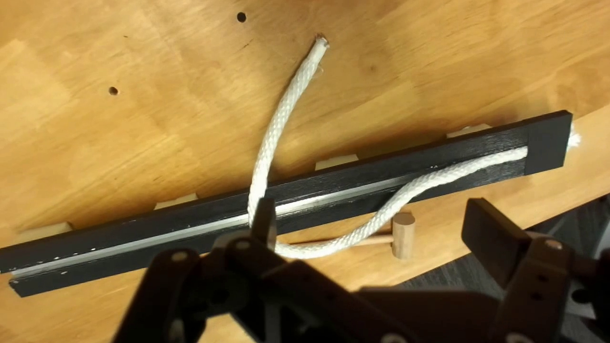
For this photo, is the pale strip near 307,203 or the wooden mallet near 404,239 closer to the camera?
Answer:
The pale strip, by the look of it.
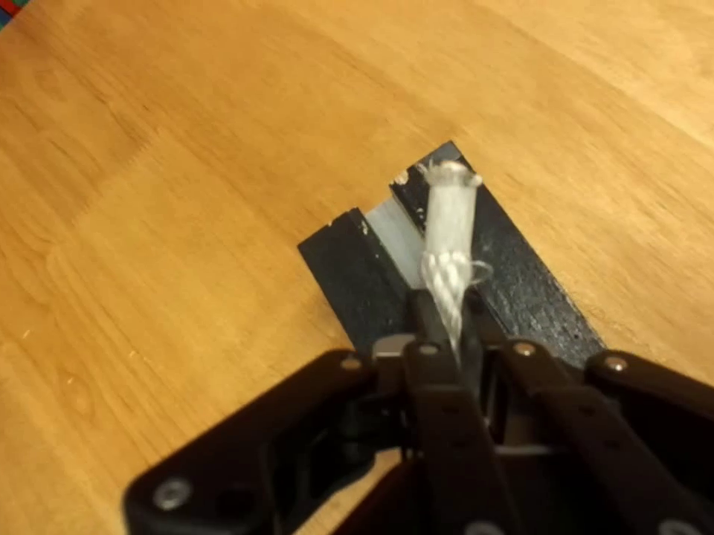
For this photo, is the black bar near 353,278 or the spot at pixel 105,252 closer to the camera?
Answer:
The black bar near 353,278, by the look of it.
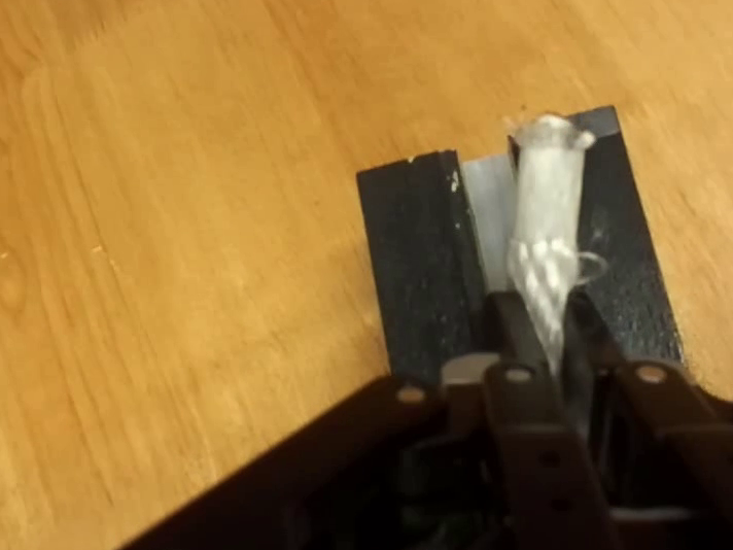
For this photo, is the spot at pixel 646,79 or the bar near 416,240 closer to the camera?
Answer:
The bar near 416,240, by the look of it.
